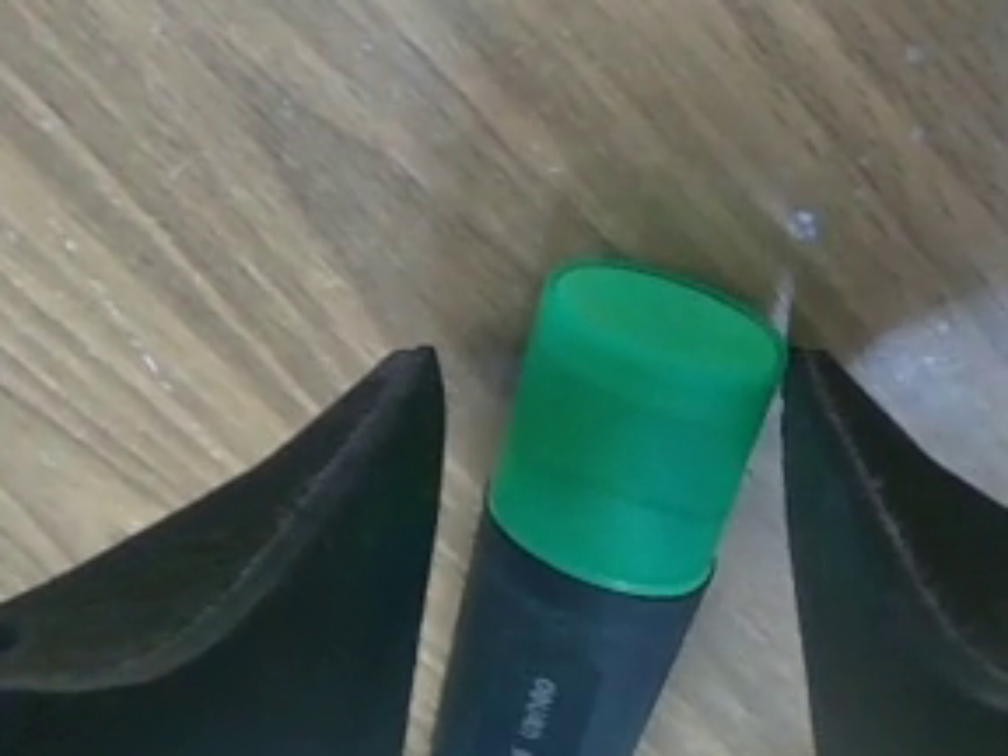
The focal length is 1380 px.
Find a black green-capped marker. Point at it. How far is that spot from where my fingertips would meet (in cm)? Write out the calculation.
Where the fingertips would meet: pixel (608, 378), depth ≈ 14.9 cm
Black green-capped marker: pixel (649, 372), depth ≈ 13.6 cm
Ahead = object depth − fingertip depth = 13.6 − 14.9 = -1.3 cm
Right of the fingertips ≈ 0.5 cm
Down from the fingertips ≈ -0.2 cm
Distance = √(ahead² + right² + down²) = √((-1.3)² + 0.5² + (-0.2)²) = 1.4 cm
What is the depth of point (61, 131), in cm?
15.2
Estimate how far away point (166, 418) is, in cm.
17.2
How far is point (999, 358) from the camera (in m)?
0.15
